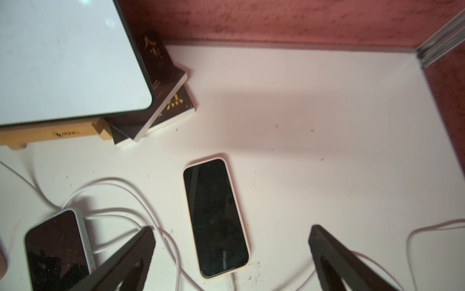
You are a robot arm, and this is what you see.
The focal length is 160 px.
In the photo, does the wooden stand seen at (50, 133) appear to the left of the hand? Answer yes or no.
yes
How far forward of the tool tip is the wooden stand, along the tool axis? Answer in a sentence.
Only counting the approach direction, the wooden stand is forward of the fingertip plane by 157 millimeters.
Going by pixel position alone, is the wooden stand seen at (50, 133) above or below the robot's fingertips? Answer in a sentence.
The wooden stand seen at (50, 133) appears above the robot's fingertips in the 2D image.
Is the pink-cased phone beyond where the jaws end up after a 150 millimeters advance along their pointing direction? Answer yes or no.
no
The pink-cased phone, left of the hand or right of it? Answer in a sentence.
Measured against the claw, the pink-cased phone lies left.
